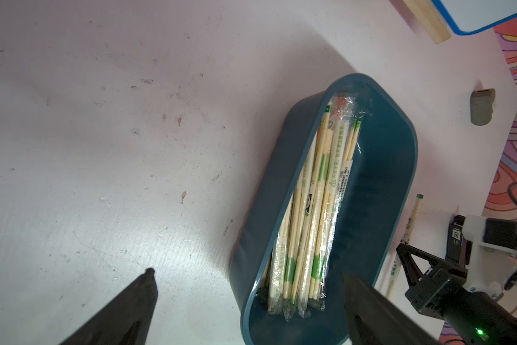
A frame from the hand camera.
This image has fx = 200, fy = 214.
the dark teal storage box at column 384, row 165 left/right of gripper: Right.
the dark teal storage box forward separation from the fingertips along the tool axis: 167 mm.
